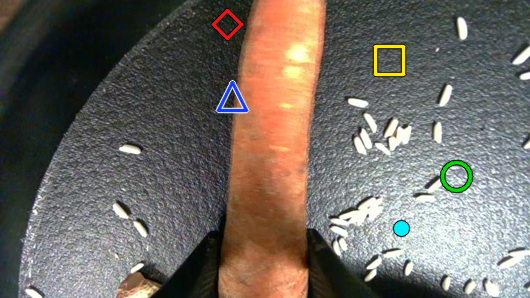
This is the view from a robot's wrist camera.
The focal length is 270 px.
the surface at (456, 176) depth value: 9.6 centimetres
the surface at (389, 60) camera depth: 8.6 centimetres
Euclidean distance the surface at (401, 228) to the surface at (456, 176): 2.7 centimetres
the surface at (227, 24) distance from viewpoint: 8.2 centimetres
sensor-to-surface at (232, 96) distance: 8.7 centimetres
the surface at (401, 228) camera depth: 10.1 centimetres
